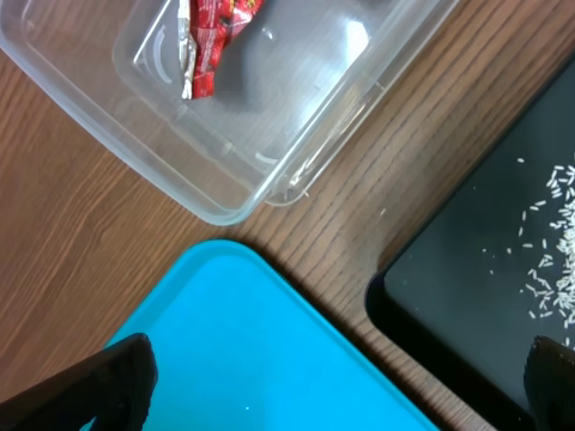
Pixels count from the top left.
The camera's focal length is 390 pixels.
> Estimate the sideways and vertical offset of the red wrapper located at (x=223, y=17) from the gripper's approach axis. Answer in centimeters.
left by 7.9 / up by 8.4
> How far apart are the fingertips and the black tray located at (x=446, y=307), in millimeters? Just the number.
210
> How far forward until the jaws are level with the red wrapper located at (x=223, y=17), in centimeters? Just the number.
21.9
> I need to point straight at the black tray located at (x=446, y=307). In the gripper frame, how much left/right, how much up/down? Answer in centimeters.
right by 7.9 / down by 11.0
